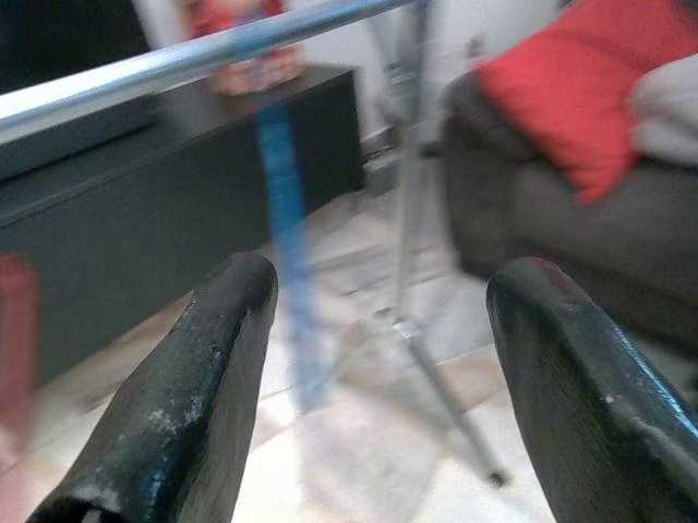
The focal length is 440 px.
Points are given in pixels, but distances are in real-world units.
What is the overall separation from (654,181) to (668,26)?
34.0cm

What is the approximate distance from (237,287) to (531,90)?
33.11 inches

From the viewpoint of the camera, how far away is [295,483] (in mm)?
798

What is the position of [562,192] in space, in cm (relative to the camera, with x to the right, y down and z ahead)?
(40.6, -14.0, 83.0)

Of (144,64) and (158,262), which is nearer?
(144,64)

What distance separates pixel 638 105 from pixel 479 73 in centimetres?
28.7

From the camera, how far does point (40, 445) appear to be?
91.5cm

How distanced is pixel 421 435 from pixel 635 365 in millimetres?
841

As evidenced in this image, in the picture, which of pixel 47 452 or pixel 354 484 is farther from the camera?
pixel 47 452

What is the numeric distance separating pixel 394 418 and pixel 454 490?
0.560ft

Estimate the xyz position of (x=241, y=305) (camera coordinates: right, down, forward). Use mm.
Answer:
(-19, 7, 75)

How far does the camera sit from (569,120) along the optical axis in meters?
0.766

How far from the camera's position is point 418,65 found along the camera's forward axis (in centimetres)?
41.2

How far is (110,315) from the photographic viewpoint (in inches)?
32.43

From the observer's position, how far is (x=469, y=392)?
34.96 inches

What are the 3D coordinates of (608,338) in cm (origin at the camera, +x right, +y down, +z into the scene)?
(3.9, 1.1, 6.5)

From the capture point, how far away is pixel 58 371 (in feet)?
2.571

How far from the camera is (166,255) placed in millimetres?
863

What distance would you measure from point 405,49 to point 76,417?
101.9 cm

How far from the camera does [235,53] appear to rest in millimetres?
268

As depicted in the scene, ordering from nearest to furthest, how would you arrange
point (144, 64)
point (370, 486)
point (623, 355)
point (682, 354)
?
point (623, 355) < point (144, 64) < point (370, 486) < point (682, 354)

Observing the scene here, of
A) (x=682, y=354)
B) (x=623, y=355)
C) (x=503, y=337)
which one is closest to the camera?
(x=623, y=355)

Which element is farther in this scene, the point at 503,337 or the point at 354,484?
the point at 354,484
